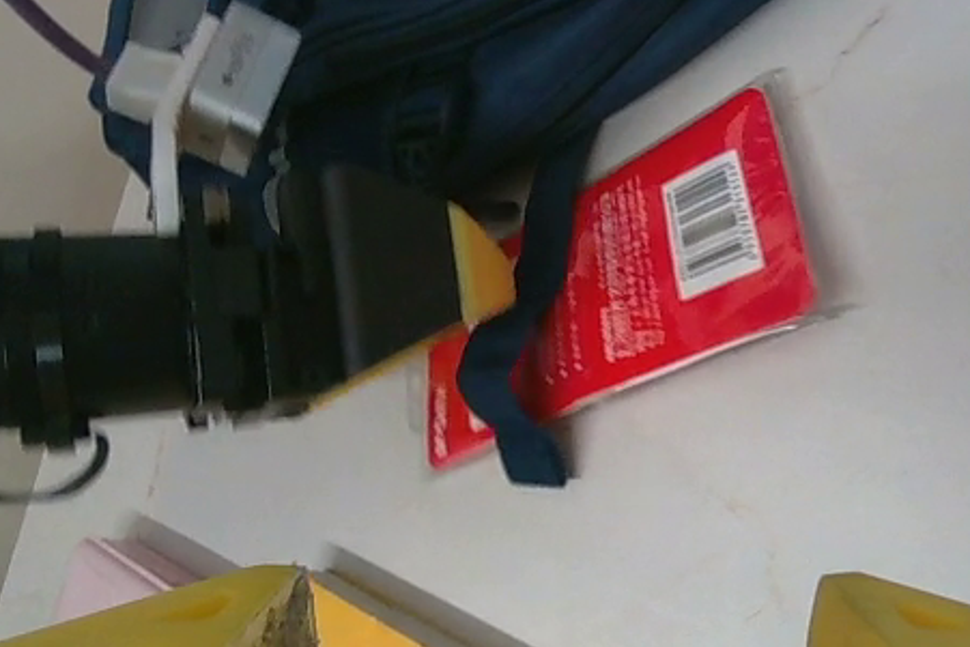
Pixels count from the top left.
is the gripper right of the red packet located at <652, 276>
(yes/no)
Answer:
no
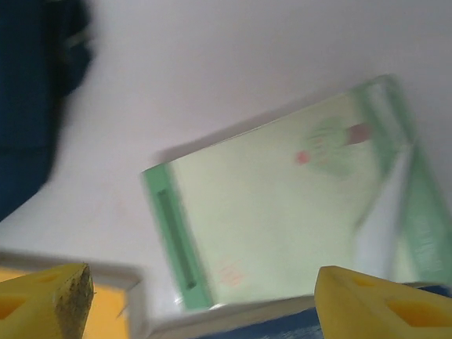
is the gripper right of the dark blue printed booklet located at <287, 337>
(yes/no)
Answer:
no
